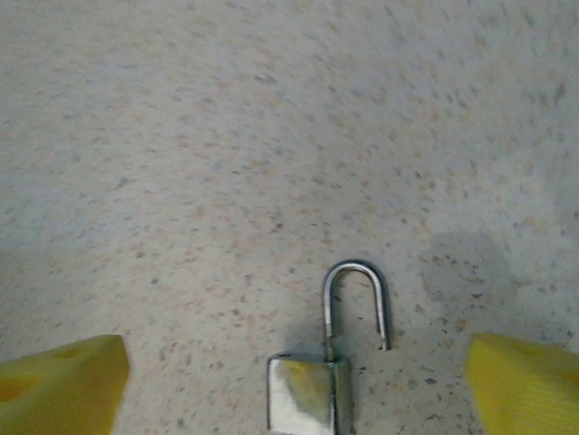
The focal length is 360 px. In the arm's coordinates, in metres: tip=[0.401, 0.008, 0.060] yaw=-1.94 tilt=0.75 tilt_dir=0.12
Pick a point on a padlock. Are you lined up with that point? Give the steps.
Padlock: at (308, 397)
Spot straight below the gripper: (346, 332)
Error right in the picture ≈ -0.011 m
Error up in the picture ≈ -0.021 m
Picture right, in the arm's axes = (cos(yaw), sin(yaw)) = (cos(-1.94), sin(-1.94)) = (-0.361, -0.933)
Picture up, in the arm's axes = (-sin(yaw), cos(yaw)) = (0.933, -0.361)
Move = error right × picture right + error up × picture up = -0.011 × (-0.361, -0.933) + (-0.021) × (0.933, -0.361) = (-0.016, 0.018) m
New position = tip + move = (0.401, 0.008) + (-0.016, 0.018) = (0.385, 0.026) m
Distance to move = √((-0.016)² + 0.018²) = 0.024 m
Lined up (within 0.02 m)? 0.024 ≥ 0.02, so no
